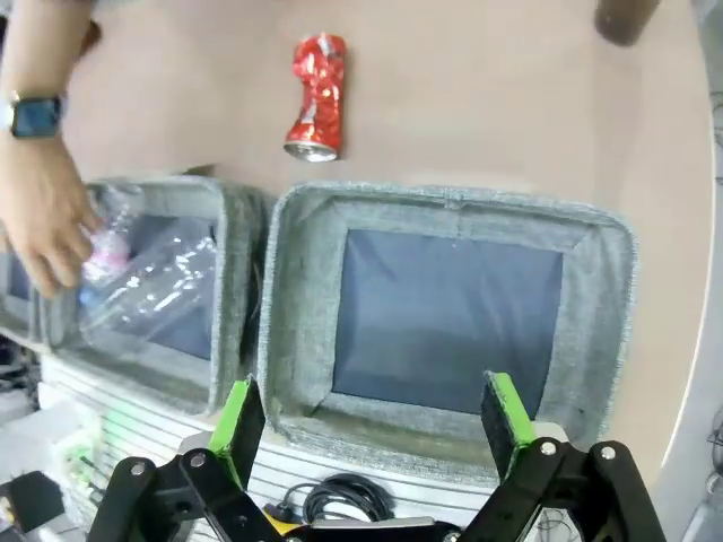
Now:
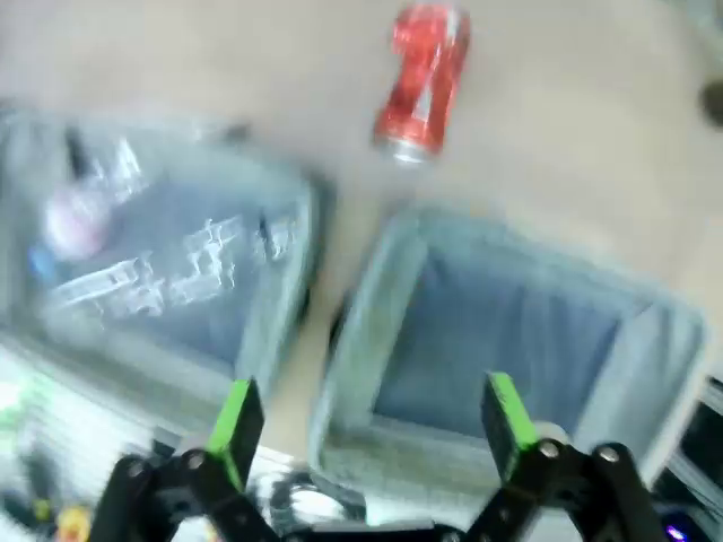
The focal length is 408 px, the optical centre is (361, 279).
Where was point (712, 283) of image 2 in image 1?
[670, 204]
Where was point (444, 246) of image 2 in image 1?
[359, 223]
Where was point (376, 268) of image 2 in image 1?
[273, 236]
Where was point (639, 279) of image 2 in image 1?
[518, 198]
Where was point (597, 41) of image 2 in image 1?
[469, 18]
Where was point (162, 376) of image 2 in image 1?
[173, 371]
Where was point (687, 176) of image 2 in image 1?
[600, 104]
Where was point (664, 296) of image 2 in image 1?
[557, 209]
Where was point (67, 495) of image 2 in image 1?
hidden
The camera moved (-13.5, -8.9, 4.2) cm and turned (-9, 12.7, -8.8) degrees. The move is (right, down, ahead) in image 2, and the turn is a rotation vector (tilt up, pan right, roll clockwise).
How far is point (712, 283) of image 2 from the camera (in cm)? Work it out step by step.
In image 1: (670, 204)
Lens distortion: too large to triangulate
Depth by eye ≈ 31.8 cm
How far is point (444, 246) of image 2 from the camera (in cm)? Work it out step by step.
In image 1: (359, 223)
Lens distortion: small
Corrected for the turn = (359, 223) rotated by (9, -12.7, 8.8) degrees = (280, 147)
Shift in x = 280 − 444 = -164 px
Pixels from centre = 280 − 361 = -81 px
Depth = (focal length × move right − pixels from centre × move ahead) ÷ shift = (408 × (-13.5) − (-81) × 4.2) ÷ (-164) = (-5508 − (-340.2)) ÷ (-164) = -5167.8 ÷ (-164) = 31.5 cm
